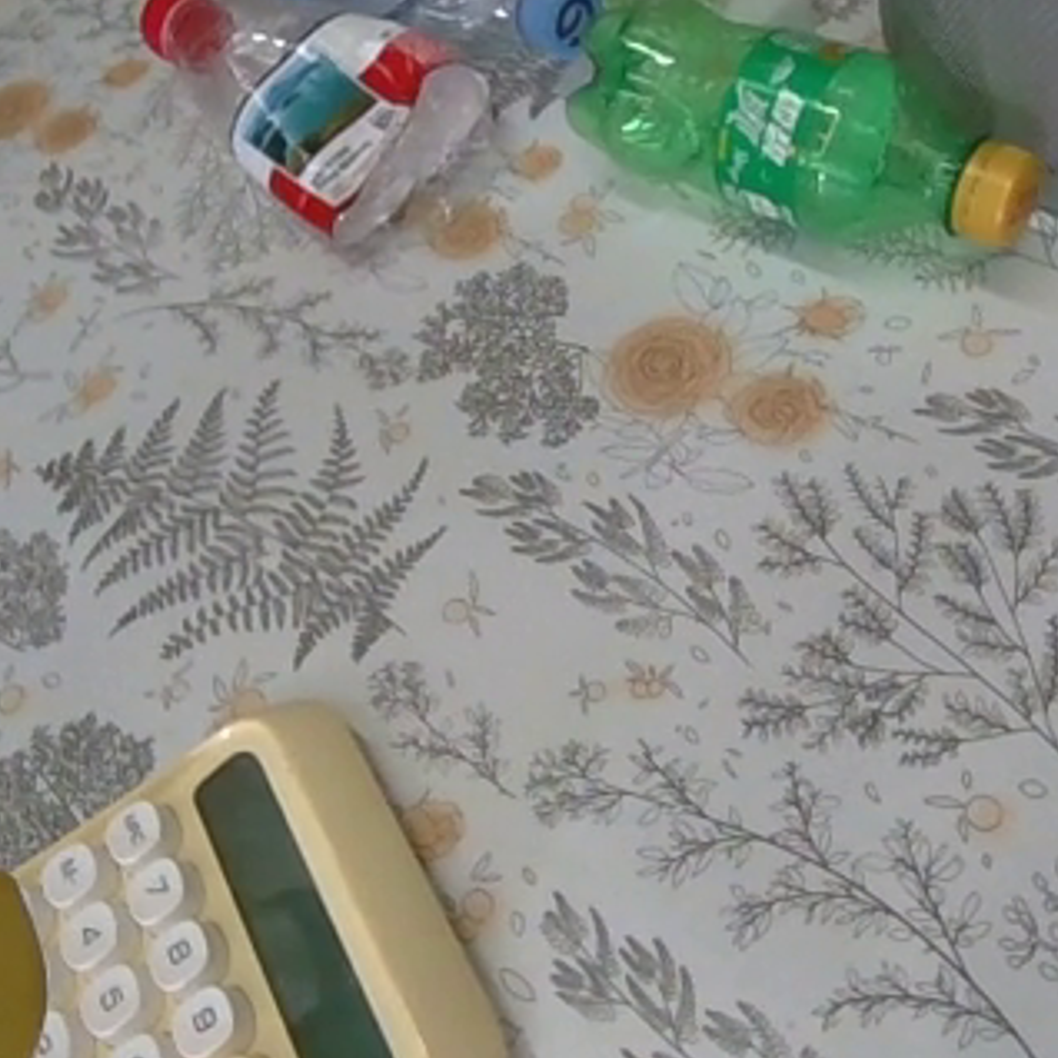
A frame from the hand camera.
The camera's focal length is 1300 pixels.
**Question:** If the arm on the image's right takes whichever of the two is further right, which does it take, the red-capped bottle near column 344, row 114 or the green bottle near column 803, row 131?
**Answer:** the green bottle

**Question:** Would the red-capped bottle near column 344, row 114 survive a crop that discards the left half of the image?
**Answer:** no

